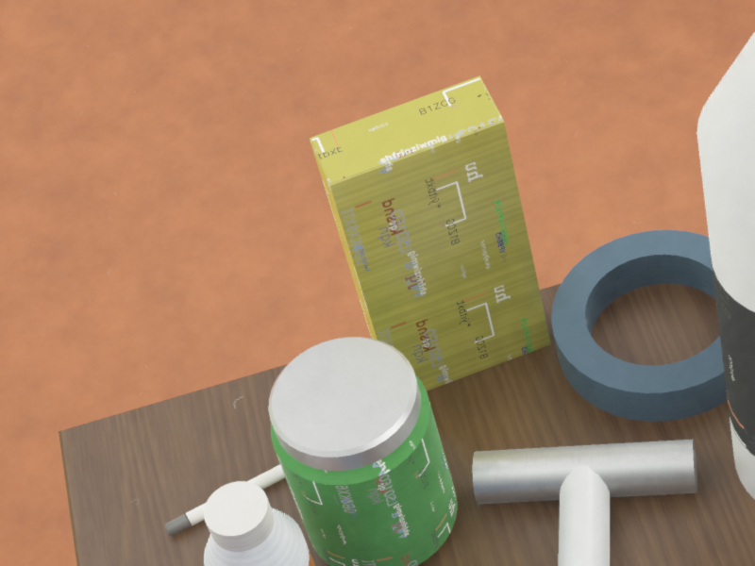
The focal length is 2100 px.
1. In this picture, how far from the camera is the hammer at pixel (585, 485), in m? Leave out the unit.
1.034
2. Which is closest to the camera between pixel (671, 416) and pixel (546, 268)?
pixel (671, 416)
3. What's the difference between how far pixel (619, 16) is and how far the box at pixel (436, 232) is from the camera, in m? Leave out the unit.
1.236
